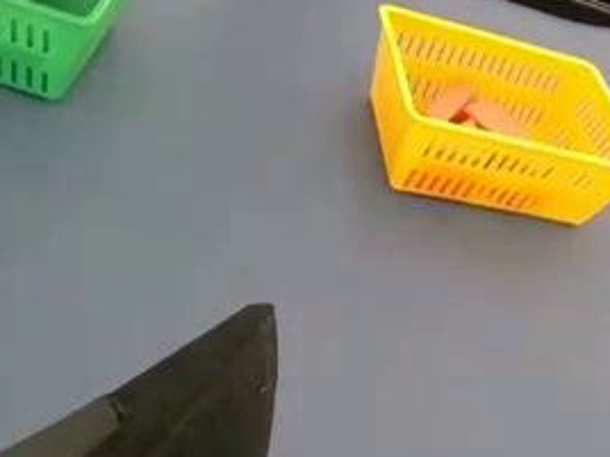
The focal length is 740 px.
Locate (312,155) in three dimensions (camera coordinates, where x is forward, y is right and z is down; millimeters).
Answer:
(391, 5, -39)

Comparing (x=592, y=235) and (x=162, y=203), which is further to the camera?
(x=592, y=235)

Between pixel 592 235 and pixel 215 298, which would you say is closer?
pixel 215 298

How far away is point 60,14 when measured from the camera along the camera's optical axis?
1.052 feet

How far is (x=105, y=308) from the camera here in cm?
28.8

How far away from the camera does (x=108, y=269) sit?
11.85 inches

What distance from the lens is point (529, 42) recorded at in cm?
58.5

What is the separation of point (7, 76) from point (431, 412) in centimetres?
24.0

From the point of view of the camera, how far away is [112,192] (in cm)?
33.2

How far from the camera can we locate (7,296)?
0.28 meters

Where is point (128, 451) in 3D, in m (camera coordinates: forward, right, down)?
(0.065, -0.015, 0.019)

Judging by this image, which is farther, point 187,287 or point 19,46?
point 19,46

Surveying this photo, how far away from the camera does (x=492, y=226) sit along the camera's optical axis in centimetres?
39.7

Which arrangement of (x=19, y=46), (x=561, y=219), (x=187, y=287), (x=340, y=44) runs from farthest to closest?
(x=340, y=44) → (x=561, y=219) → (x=19, y=46) → (x=187, y=287)

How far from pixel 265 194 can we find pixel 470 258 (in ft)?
0.35

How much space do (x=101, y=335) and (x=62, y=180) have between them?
82 millimetres

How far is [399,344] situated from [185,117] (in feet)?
0.53

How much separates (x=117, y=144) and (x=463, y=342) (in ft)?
0.60

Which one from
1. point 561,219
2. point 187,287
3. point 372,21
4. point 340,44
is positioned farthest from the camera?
point 372,21

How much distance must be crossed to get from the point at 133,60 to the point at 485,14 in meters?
0.32

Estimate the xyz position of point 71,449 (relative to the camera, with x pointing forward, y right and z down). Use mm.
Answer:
(66, -20, 19)

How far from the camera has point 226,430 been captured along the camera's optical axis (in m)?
0.08

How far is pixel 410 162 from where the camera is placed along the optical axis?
1.221ft
